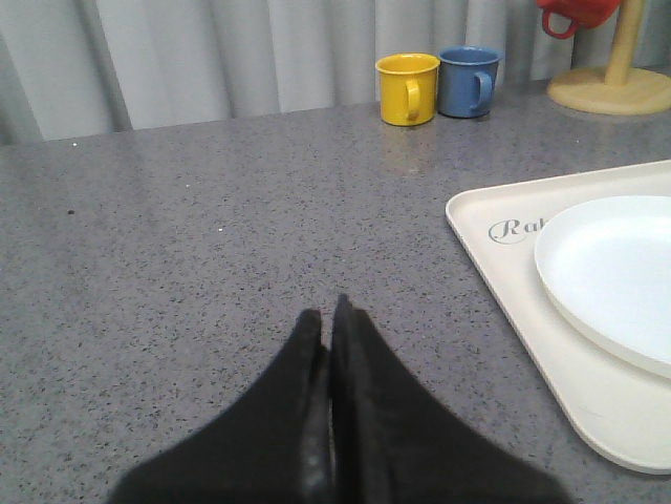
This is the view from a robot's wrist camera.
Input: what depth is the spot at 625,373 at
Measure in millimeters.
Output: ~297 millimeters
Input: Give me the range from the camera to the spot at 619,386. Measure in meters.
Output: ~0.290 meters
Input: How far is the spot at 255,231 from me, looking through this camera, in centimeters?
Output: ~45.7 centimeters
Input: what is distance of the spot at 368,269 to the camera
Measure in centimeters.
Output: ~39.8 centimeters
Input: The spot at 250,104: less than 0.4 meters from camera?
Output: no
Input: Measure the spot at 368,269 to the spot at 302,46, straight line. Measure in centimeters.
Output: ~38.2 centimeters
